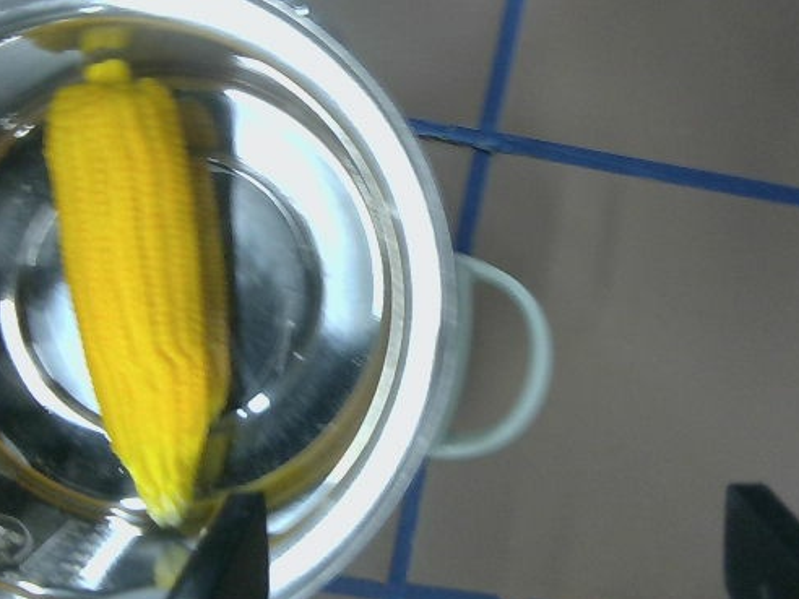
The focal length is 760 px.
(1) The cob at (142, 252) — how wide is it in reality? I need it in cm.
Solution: 5.5 cm.
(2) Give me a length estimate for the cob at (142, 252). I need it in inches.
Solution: 6.8 in.
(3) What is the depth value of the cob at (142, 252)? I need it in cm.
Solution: 27.7 cm.
